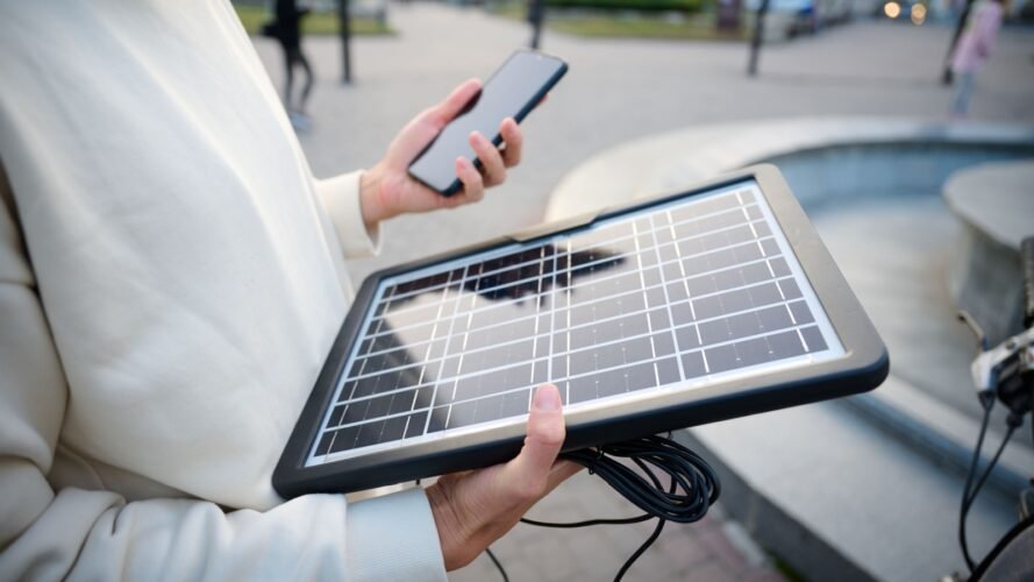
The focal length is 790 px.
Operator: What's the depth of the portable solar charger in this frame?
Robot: 464 millimeters
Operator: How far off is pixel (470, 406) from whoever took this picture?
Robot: 447 millimeters
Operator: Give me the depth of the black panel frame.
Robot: 405 millimeters
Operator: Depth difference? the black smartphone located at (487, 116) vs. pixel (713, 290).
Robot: 208 millimeters
